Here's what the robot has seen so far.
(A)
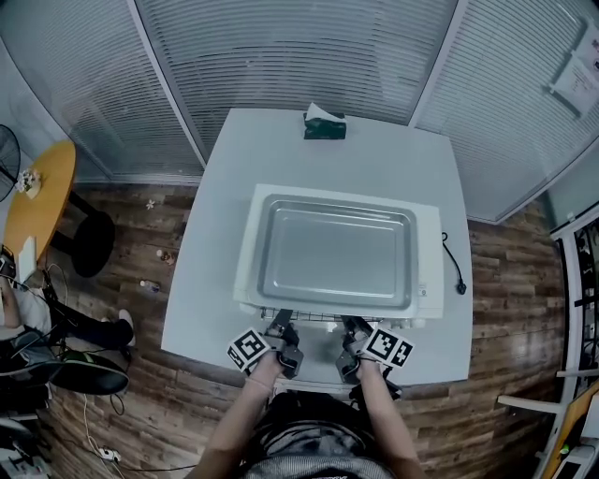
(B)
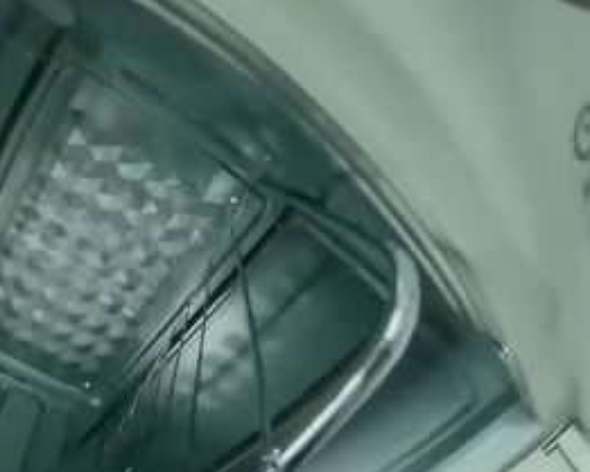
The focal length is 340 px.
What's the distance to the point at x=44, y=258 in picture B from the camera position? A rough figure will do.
232 millimeters.
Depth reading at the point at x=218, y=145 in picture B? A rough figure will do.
251 millimeters.
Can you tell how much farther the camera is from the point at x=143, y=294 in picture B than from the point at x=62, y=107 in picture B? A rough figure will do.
72 millimeters.
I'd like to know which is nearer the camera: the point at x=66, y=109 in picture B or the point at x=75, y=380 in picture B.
The point at x=66, y=109 in picture B.
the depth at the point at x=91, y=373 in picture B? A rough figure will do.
286 millimeters.
